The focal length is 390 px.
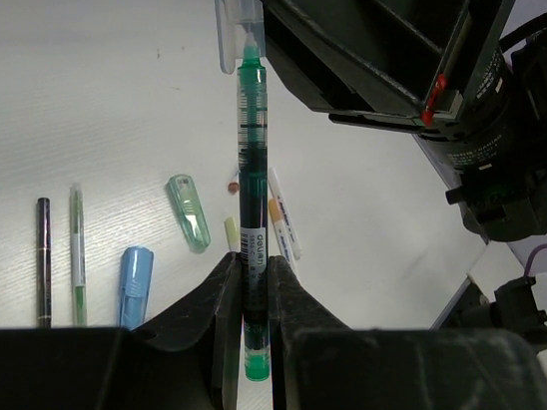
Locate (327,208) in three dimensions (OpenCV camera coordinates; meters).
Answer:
(0.076, 0.006, 0.549)

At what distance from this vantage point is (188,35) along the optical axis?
55.0 cm

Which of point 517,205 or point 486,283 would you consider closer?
point 517,205

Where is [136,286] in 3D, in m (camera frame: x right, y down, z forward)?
(-0.122, 0.073, 0.343)

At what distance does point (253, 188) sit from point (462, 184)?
18.6cm

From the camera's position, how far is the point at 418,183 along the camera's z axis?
0.719 m

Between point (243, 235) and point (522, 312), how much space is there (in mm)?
500

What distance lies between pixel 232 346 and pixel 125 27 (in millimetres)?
508

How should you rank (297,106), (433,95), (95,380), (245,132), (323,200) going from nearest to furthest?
1. (95,380)
2. (245,132)
3. (433,95)
4. (323,200)
5. (297,106)

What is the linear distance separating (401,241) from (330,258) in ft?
0.530

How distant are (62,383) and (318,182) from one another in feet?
1.776

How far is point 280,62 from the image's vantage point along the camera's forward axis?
5.99 inches

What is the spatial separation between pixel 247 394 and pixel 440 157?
277 millimetres

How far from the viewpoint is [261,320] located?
0.129 m

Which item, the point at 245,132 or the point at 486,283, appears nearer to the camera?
the point at 245,132

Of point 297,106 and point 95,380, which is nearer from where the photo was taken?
point 95,380

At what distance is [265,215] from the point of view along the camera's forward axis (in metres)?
0.130

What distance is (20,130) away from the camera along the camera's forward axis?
36.1cm

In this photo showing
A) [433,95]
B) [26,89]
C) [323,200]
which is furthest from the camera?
[323,200]

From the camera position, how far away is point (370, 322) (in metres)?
0.499

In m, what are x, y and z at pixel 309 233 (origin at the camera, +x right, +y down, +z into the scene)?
(0.047, 0.038, 0.510)

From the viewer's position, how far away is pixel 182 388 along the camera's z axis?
0.169 ft

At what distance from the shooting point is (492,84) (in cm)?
19.1
